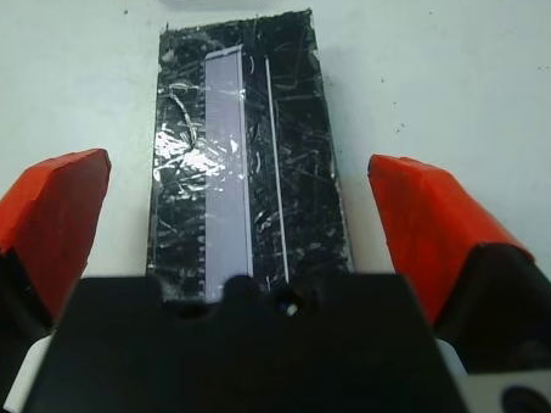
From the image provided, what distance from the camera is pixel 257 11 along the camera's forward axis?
0.162 metres

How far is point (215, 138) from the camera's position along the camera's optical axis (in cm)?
10.9

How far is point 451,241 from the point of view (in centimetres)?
8.2

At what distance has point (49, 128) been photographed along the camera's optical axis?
0.477 feet

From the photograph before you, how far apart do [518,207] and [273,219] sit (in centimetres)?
8.4

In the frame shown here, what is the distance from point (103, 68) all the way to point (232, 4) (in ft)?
0.215

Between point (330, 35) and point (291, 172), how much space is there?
8.2cm

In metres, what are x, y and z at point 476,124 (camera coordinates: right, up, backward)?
(0.071, 0.029, -0.137)

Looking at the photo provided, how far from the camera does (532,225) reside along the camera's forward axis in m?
0.124

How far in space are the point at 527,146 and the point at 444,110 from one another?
0.029 metres

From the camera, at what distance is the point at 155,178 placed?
4.17 inches

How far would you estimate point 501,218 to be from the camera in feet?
0.412

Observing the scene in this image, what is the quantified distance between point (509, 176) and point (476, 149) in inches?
0.53

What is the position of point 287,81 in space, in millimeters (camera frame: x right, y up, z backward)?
(4, 40, -115)

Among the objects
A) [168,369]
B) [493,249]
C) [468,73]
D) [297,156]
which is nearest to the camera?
[168,369]

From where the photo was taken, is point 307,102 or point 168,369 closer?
point 168,369

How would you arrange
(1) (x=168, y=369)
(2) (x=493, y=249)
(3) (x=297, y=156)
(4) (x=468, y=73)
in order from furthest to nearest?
(4) (x=468, y=73)
(3) (x=297, y=156)
(2) (x=493, y=249)
(1) (x=168, y=369)

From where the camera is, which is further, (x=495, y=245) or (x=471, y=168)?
(x=471, y=168)

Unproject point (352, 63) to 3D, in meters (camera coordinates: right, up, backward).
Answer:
(0.031, 0.057, -0.149)

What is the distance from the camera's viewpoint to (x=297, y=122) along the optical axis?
110 millimetres

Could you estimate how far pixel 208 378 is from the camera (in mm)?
46

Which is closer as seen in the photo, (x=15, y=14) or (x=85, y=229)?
(x=85, y=229)

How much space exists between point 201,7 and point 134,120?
2.54 inches
